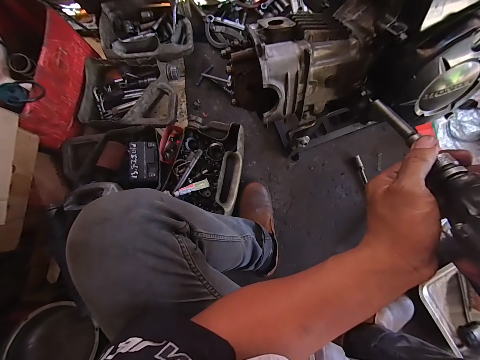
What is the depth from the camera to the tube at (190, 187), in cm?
63.4
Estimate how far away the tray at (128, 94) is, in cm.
69.6
